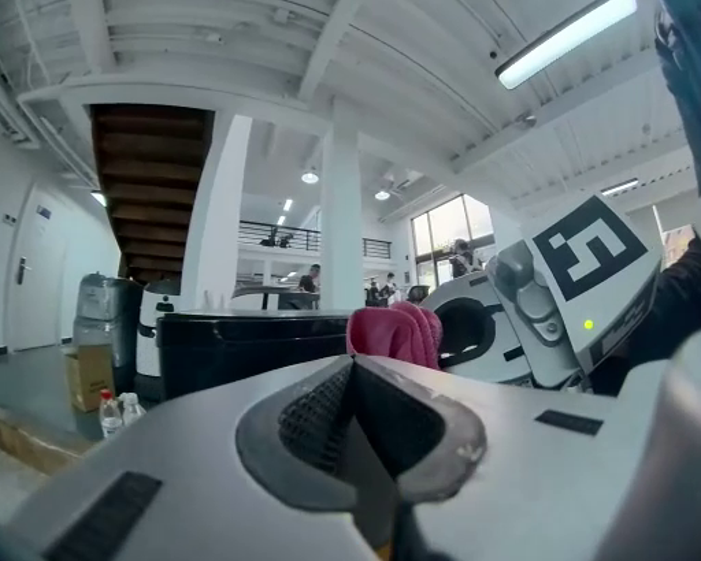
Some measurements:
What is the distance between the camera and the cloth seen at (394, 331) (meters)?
It's about 0.146 meters away.
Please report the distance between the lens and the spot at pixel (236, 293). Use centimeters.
The depth is 146.3 centimeters.
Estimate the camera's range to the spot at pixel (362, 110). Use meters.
1.500 meters, roughly.
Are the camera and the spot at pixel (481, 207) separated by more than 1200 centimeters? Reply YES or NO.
NO
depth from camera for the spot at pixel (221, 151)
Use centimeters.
Close to 115.1 centimeters.
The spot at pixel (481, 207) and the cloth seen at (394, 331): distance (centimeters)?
672.4 centimeters
